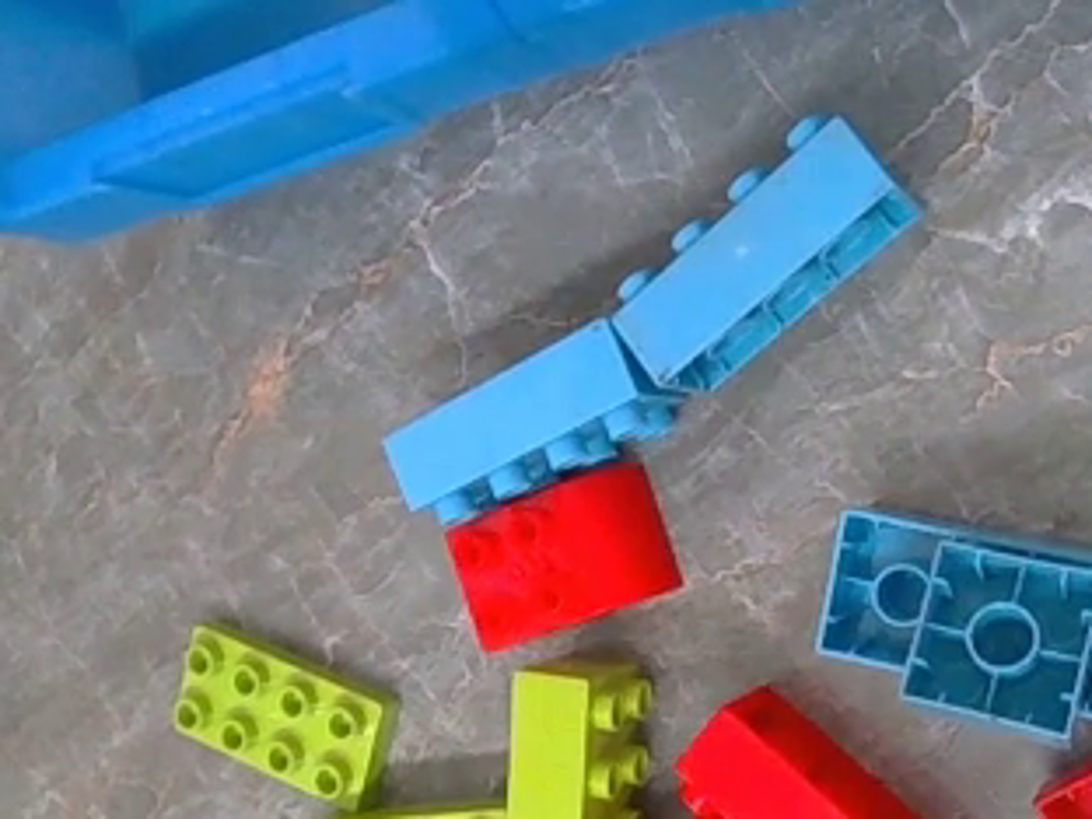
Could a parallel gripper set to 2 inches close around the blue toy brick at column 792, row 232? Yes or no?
Yes
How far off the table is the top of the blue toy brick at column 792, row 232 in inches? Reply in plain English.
It reaches 1.3 inches.
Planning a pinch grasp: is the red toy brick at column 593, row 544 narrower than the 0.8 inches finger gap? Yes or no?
No
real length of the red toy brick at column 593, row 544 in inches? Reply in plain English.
Best guess, 2.0 inches.
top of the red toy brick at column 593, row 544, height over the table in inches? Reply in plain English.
Its top is 0.8 inches up.
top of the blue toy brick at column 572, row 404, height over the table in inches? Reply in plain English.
It reaches 1.2 inches.
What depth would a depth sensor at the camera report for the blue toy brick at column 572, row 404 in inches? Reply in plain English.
About 11.9 inches from the camera.
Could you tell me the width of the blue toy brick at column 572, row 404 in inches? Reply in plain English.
I'd say 1.0 inches.
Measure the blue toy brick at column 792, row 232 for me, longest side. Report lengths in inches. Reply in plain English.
Looks like 2.5 inches.
